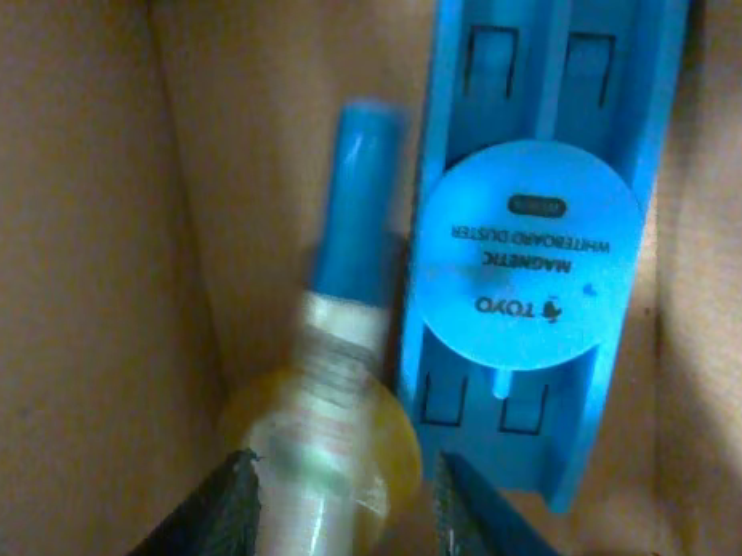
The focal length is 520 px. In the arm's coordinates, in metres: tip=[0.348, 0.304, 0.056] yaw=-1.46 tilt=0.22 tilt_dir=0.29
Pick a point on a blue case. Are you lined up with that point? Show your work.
Blue case: at (550, 88)
Where the gripper would land: (352, 408)
Error right in the image: about 0.043 m
Error up in the image: about 0.073 m
Image right, in the arm's axes = (cos(yaw), sin(yaw)) = (cos(-1.46), sin(-1.46)) = (0.111, -0.994)
Image up, in the arm's axes = (-sin(yaw), cos(yaw)) = (0.994, 0.111)
Move = error right * image right + error up * image up = 0.043 * (0.111, -0.994) + 0.073 * (0.994, 0.111) = (0.077, -0.035) m
Target = tip + move = (0.348, 0.304) + (0.077, -0.035) = (0.425, 0.269) m
Length of the move = sqrt(0.077^2 + (-0.035)^2) = 0.085 m
Lined up (within 0.02 m)? 0.085 >= 0.02, so no
